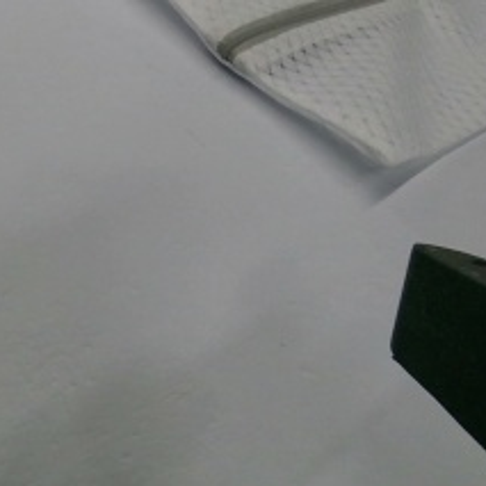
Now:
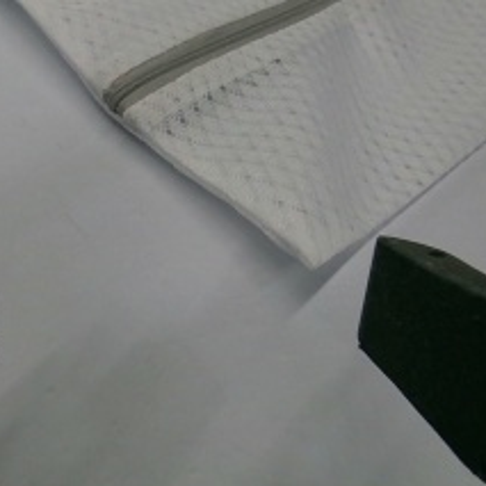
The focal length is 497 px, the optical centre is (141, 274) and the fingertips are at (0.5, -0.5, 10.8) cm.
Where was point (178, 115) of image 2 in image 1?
[278, 62]
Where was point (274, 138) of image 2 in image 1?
[358, 78]
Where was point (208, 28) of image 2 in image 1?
[303, 2]
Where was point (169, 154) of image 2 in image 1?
[271, 88]
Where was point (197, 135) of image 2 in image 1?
[293, 76]
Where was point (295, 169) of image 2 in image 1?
[376, 99]
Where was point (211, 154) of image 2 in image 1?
[305, 88]
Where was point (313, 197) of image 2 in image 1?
[391, 117]
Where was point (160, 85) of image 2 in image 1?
[264, 39]
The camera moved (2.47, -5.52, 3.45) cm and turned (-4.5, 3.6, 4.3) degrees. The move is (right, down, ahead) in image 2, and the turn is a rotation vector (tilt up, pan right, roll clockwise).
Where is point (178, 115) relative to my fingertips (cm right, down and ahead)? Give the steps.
Same point in image 1: (278, 62)
Lens distortion: small
Corrected for the turn = (278, 62) rotated by (4.5, -3.6, -4.3) degrees = (231, 9)
Disparity in y = 9 - 115 = -106 px
Pixels from centre = 9 - 274 = -265 px
Depth = (focal length * move down - pixels from centre * move ahead) / disparity = (497 * (-5.52) - (-265) * 3.45) / (-106) = (-2743.44 - (-914.25)) / (-106) = -1829.19 / (-106) = 17.3 cm
Right of the camera = (x - centre x) * depth / focal length = (178 - 141) * 17.3 / 497 = 1.3 cm
Down from the camera = (y - centre y) * depth / focal length = (115 - 274) * 17.3 / 497 = -5.5 cm
From the fingertips = (right, down, depth) - fingertips = (1.3, -5.5, 17.3) - (0.5, -0.5, 10.8) = (0.8, -5.0, 6.5) cm
If I closed now, would that point be between the fingertips? no
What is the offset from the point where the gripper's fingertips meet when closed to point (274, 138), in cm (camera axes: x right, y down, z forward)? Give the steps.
Same point in image 1: (358, 78)
Lens distortion: small
Corrected for the turn = (358, 78) rotated by (4.5, -3.6, -4.3) degrees = (312, 22)
Disparity in y = 22 - 138 = -116 px
Pixels from centre = 22 - 274 = -252 px
Depth = (focal length * move down - pixels from centre * move ahead) / disparity = (497 * (-5.52) - (-252) * 3.45) / (-116) = (-2743.44 - (-869.4)) / (-116) = -1874.04 / (-116) = 16.2 cm
Right of the camera = (x - centre x) * depth / focal length = (274 - 141) * 16.2 / 497 = 4.3 cm
Down from the camera = (y - centre y) * depth / focal length = (138 - 274) * 16.2 / 497 = -4.4 cm
From the fingertips = (right, down, depth) - fingertips = (4.3, -4.4, 16.2) - (0.5, -0.5, 10.8) = (3.8, -3.9, 5.4) cm
If I closed now, would that point be between the fingertips? no
